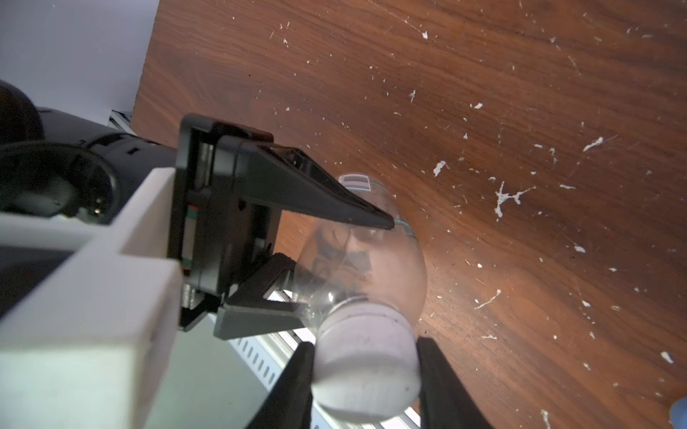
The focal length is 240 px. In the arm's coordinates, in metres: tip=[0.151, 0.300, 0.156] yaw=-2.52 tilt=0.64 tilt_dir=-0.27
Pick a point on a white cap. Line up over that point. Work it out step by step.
White cap: pixel (366, 365)
Spot straight below the gripper: (357, 353)
Offset right in the picture ≈ 0.011 m
Offset up in the picture ≈ 0.007 m (measured in the arm's xy plane; from this camera angle, the point appears below the landing spot)
Picture right, in the arm's axes = (cos(yaw), sin(yaw)) = (cos(-2.52), sin(-2.52)) = (-0.813, -0.582)
Picture up, in the arm's axes = (-sin(yaw), cos(yaw)) = (0.582, -0.813)
Move = offset right × picture right + offset up × picture up = 0.011 × (-0.813, -0.582) + 0.007 × (0.582, -0.813) = (-0.005, -0.012) m
Goal = tip + move = (0.151, 0.300) + (-0.005, -0.012) = (0.146, 0.288) m
Length of the move = √((-0.005)² + (-0.012)²) = 0.013 m
Lined up already (within 0.02 m)? 0.013 < 0.02, so yes
